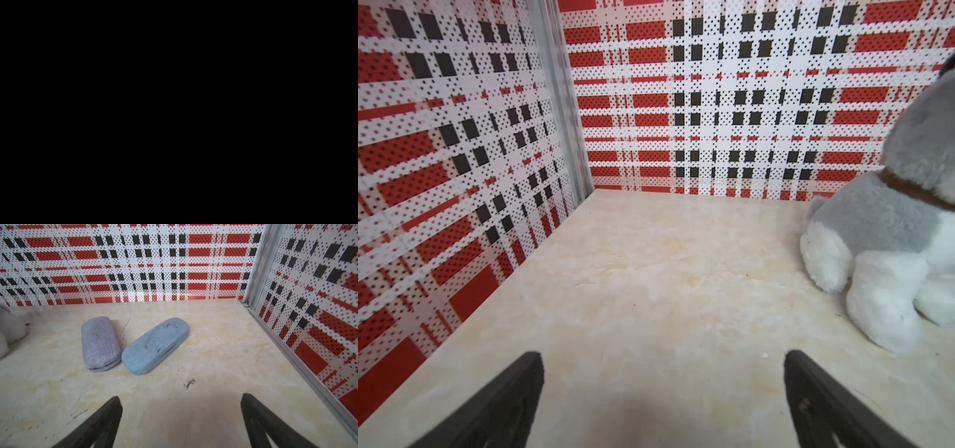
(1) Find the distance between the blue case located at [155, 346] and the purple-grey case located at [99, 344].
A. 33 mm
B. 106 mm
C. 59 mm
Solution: B
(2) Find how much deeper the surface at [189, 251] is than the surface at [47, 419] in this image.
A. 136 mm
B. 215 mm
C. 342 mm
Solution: B
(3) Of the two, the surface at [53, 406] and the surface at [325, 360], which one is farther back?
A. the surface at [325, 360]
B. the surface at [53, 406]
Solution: A
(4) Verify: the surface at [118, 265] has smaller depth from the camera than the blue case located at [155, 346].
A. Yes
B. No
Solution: B
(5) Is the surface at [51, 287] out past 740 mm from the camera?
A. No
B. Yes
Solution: A
